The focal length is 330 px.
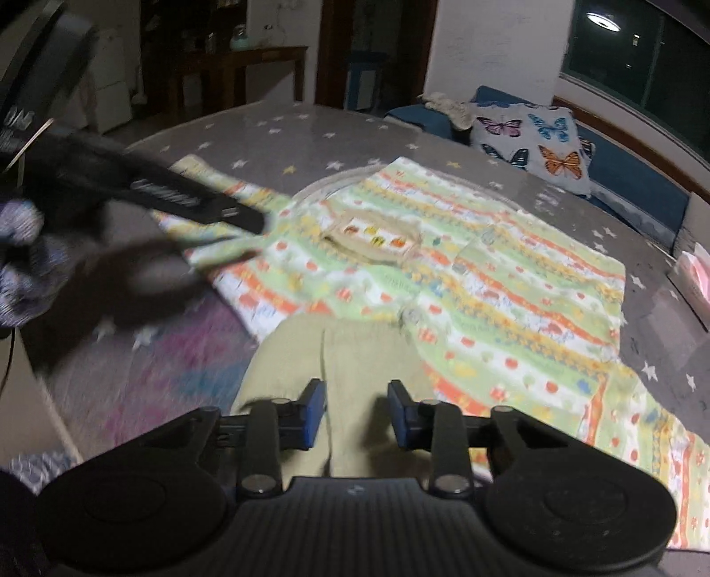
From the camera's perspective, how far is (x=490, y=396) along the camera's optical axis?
19.0 cm

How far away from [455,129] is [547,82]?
77.2 cm

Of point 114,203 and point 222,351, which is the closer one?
point 222,351

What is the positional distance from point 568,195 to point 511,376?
46.2 centimetres

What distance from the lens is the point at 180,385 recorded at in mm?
180

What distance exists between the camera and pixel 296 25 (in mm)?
1841

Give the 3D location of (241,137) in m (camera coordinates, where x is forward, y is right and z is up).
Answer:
(0.486, -0.194, 0.288)

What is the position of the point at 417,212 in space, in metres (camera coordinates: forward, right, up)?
(0.349, 0.068, 0.104)

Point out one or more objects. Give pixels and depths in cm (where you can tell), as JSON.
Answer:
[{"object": "blue sofa", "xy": [634, 177]}, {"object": "grey star-print table cover", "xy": [310, 132], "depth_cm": 51.5}, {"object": "butterfly-print cushion", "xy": [532, 141], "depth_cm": 123.8}]

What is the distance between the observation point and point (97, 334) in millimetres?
195

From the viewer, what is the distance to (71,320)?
0.653 ft

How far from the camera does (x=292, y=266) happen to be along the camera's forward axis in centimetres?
25.5

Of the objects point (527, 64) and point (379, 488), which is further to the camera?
point (527, 64)

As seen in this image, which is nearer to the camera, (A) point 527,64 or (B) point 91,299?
(B) point 91,299

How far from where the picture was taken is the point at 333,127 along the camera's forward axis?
55.0 centimetres

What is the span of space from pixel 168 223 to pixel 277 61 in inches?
90.74

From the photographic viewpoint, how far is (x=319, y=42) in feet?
6.177

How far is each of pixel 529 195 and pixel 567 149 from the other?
3.986 ft
